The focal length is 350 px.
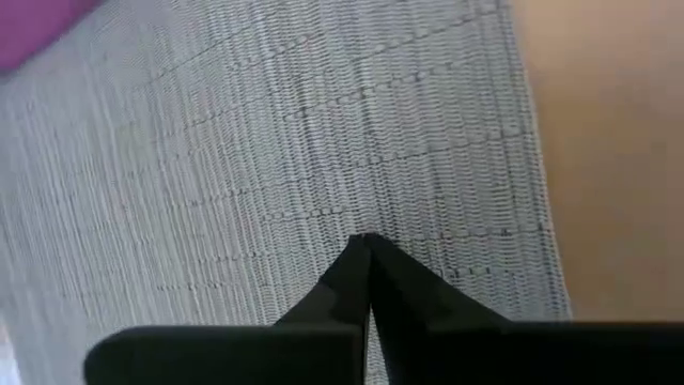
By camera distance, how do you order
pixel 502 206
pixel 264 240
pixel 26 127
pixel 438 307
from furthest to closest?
pixel 26 127 → pixel 264 240 → pixel 502 206 → pixel 438 307

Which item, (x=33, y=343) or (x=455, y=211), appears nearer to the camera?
(x=455, y=211)

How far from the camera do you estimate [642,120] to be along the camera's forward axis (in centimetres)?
6.9

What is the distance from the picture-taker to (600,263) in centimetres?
7.9

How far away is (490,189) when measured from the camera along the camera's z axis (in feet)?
0.292

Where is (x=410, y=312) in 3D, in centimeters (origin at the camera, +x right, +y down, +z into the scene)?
(1.3, 2.3, 6.5)

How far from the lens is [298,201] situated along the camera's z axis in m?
0.115

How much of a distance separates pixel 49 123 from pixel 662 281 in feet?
0.741

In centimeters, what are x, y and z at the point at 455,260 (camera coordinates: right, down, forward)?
(3.2, 1.9, 9.6)

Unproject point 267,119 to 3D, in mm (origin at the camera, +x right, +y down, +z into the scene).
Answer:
(-24, -24, 114)

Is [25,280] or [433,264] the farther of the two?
[25,280]

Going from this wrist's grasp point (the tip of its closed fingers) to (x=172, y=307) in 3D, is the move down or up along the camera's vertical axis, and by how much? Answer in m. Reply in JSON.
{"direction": "down", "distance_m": 0.030}

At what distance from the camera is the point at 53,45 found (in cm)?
14.6

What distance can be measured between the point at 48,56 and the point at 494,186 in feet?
0.608

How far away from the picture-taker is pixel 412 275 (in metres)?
0.077

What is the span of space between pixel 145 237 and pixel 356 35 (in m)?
0.120

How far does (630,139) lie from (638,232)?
0.80 inches

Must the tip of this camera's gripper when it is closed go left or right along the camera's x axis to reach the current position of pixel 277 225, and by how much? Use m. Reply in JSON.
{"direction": "left", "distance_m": 0.032}

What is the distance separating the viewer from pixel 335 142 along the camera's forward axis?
0.348ft

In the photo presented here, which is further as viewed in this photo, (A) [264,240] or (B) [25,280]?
(B) [25,280]

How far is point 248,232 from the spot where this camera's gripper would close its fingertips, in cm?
4.7

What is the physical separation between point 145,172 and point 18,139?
0.086m

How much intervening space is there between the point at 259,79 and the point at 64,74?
0.100 metres

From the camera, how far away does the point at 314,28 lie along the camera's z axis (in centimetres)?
10.2

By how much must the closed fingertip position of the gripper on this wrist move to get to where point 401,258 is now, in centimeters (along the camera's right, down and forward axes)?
(0.5, -0.2, -2.3)

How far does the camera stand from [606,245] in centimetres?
7.8

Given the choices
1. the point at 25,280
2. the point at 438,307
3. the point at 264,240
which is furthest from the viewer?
the point at 25,280
